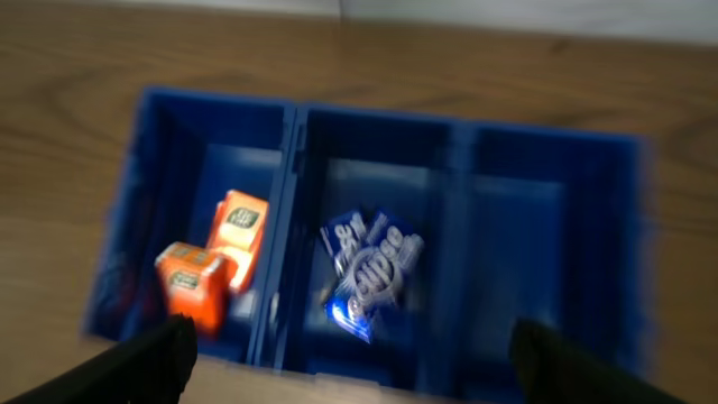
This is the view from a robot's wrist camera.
I'd like to know the width of the blue packet at pixel (383, 264). Answer: 1.5 inches
Whats the length of the blue packet at pixel (383, 264) Answer: 3.3 inches
depth from camera for the blue packet at pixel (383, 264) Answer: 9.4 inches
depth from camera for the blue tray at pixel (514, 194) Answer: 11.1 inches
